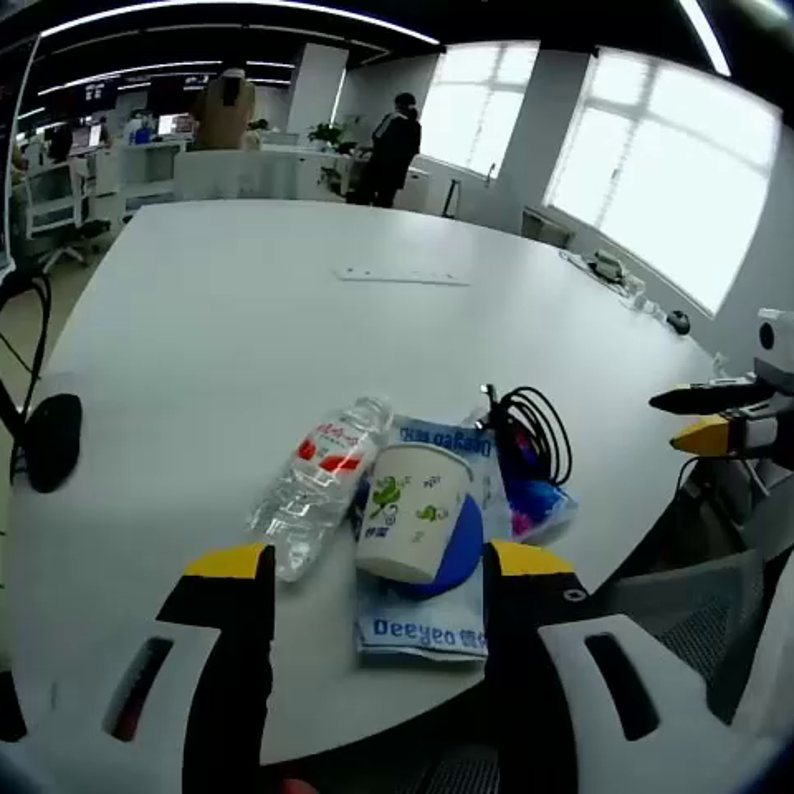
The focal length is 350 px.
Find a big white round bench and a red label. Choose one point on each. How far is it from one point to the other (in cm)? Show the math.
Big white round bench: at (336, 315), depth ≈ 47.3 cm
Red label: at (338, 462), depth ≈ 23.0 cm
Difference in the image plane ≈ 15.8 cm
Depth difference = 47.3 − 23.0 = 24.3 cm
Distance = √(difference in the image plane² + depth difference²) = √(15.8² + 24.3²) = 29.0 cm
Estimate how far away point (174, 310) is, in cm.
40.2
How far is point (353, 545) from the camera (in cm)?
24.1
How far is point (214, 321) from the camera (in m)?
0.40
